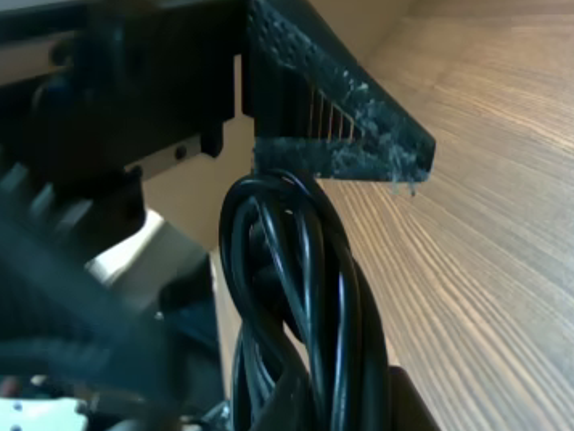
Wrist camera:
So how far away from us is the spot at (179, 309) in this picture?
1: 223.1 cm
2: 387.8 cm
1
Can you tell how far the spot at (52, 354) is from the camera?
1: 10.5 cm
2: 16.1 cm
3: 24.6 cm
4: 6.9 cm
1
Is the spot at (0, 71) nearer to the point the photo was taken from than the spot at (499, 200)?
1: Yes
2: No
1
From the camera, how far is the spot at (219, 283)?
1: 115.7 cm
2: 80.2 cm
2
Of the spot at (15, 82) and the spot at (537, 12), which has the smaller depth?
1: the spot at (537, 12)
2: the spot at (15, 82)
2
